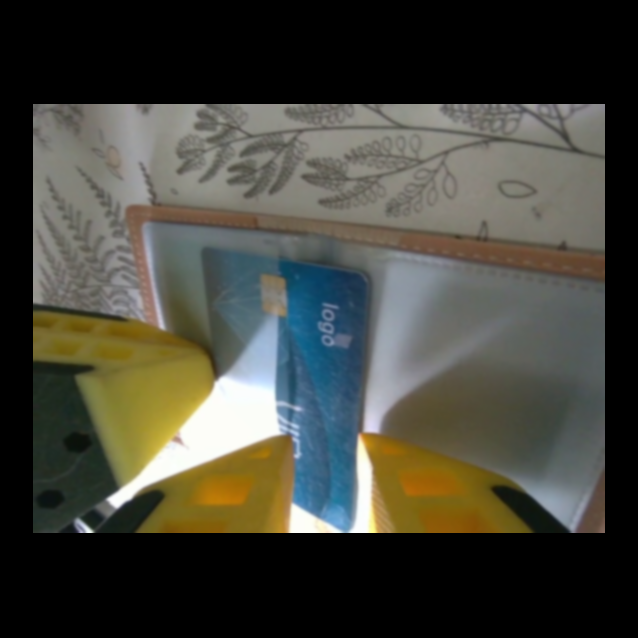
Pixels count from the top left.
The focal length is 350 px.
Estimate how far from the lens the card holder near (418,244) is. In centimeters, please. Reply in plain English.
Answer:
It's roughly 7.9 centimeters from the lens.
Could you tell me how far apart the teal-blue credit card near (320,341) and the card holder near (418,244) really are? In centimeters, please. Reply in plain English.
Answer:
Straight line: 3.8 centimeters.
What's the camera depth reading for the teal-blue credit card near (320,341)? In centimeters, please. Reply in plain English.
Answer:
Approximately 9.8 centimeters.
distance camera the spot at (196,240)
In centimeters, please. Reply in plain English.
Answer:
Maybe 11.3 centimeters.
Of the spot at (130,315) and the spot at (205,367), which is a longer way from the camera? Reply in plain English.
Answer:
It's the spot at (130,315).
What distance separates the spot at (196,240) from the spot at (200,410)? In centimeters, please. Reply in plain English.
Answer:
approx 7.4 centimeters
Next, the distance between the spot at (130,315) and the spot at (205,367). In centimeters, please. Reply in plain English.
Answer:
Approximately 6.6 centimeters.
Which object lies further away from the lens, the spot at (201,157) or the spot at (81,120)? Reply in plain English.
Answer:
The spot at (81,120) is more distant.
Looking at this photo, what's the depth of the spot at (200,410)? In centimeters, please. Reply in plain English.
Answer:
Approximately 14.8 centimeters.
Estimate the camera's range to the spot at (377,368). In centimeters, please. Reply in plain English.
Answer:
The camera is 9.4 centimeters from the spot at (377,368).
